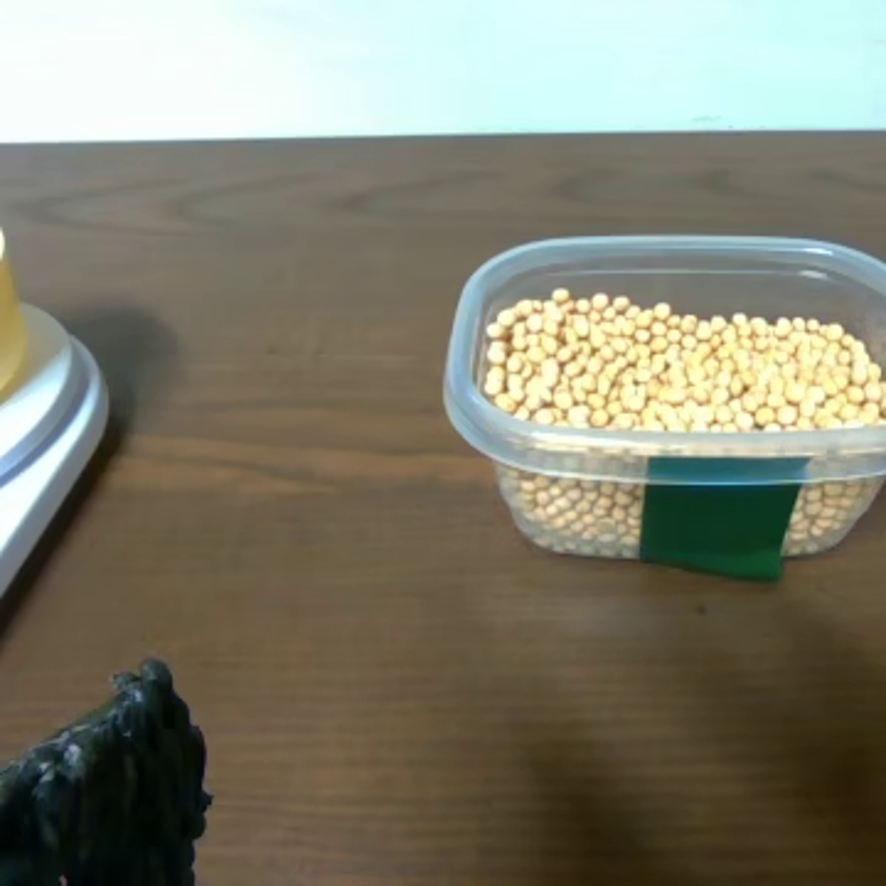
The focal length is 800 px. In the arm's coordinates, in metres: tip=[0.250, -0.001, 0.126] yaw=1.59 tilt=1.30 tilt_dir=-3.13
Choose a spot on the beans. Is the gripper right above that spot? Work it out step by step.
Beans: at (682, 363)
Where the gripper would land: below the image
Gap right in the image ≈ 0.043 m
Gap up in the image ≈ 0.187 m
Image right, in the arm's axes = (cos(yaw), sin(yaw)) = (cos(1.59), sin(1.59)) = (-0.019, 1.000)
Image up, in the arm's axes = (-sin(yaw), cos(yaw)) = (-1.000, -0.019)
Move = gap right × image right + gap up × image up = 0.043 × (-0.019, 1.000) + 0.187 × (-1.000, -0.019) = (-0.188, 0.039) m
Target = tip + move = (0.250, -0.001) + (-0.188, 0.039) = (0.062, 0.038) m
Length of the move = √((-0.188)² + 0.039²) = 0.192 m
Lined up (within 0.02 m)? 0.192 ≥ 0.02, so no
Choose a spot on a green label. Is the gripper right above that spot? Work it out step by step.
Green label: at (719, 525)
Where the gripper would land: below the image
Gap right in the image ≈ 0.050 m
Gap up in the image ≈ 0.129 m
Image right, in the arm's axes = (cos(yaw), sin(yaw)) = (cos(1.59), sin(1.59)) = (-0.019, 1.000)
Image up, in the arm's axes = (-sin(yaw), cos(yaw)) = (-1.000, -0.019)
Move = gap right × image right + gap up × image up = 0.050 × (-0.019, 1.000) + 0.129 × (-1.000, -0.019) = (-0.130, 0.048) m
Target = tip + move = (0.250, -0.001) + (-0.130, 0.048) = (0.120, 0.047) m
Length of the move = √((-0.130)² + 0.048²) = 0.139 m
Lined up (within 0.02 m)? 0.139 ≥ 0.02, so no
